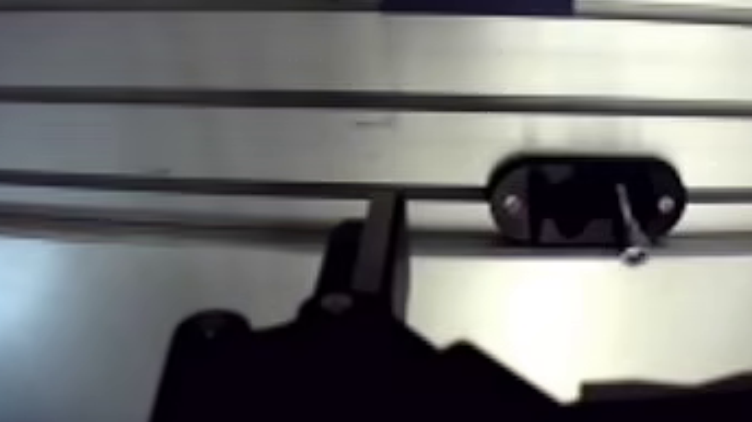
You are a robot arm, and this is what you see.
Q: How wide does the hand have to open to take the small black cradle at pixel (549, 197)? Round it.
A: 5 cm.
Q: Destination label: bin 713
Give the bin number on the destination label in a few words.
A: Bin 713
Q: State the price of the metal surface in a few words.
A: Can't tell from the photo.
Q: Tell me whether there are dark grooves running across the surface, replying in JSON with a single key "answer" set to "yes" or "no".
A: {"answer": "yes"}
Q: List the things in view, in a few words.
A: Grooved metal surface, black rounded holder, screw, black gripper.
